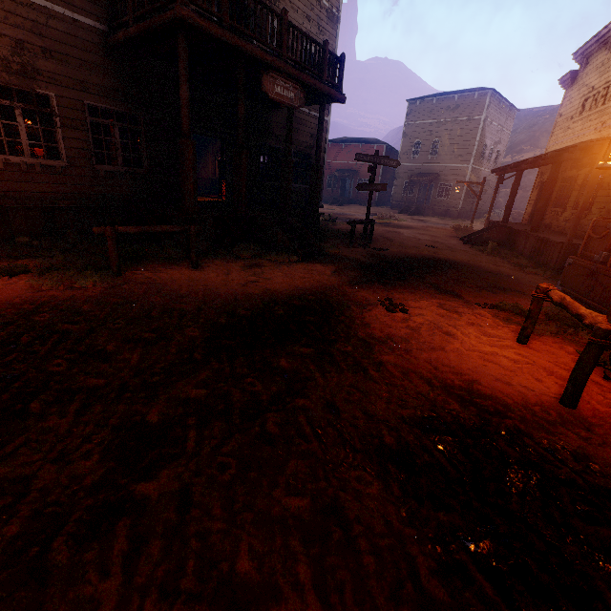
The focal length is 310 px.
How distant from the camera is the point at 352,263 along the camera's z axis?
8.53 m

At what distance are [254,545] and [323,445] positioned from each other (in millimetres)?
868

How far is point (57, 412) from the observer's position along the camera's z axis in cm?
250

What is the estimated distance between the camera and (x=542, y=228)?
47.0 feet

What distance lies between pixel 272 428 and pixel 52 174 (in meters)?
8.72

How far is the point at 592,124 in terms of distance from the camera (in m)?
12.5

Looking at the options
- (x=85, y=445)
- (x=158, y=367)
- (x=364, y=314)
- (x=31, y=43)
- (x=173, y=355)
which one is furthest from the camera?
(x=31, y=43)

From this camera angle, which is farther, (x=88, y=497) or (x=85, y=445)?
(x=85, y=445)

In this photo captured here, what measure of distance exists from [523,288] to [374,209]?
27597mm

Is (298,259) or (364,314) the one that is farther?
(298,259)

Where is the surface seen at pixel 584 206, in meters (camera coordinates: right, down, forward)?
(8.03, -2.84, 8.79)

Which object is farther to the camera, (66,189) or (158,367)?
(66,189)

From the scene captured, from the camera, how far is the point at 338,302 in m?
5.54

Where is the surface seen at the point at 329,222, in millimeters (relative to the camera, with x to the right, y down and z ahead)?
(1351, -4583, 16953)

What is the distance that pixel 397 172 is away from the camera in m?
34.5

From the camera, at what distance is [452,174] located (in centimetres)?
3039

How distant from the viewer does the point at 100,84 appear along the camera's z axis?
25.1ft

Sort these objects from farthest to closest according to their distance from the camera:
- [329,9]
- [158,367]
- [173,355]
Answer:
[329,9], [173,355], [158,367]

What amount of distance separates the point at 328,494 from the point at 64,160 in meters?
9.47

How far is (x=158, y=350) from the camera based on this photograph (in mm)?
3520

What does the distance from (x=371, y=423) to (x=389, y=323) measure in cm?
235

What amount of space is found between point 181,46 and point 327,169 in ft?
113

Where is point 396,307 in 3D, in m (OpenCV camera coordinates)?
(1.64, 0.04, 5.48)
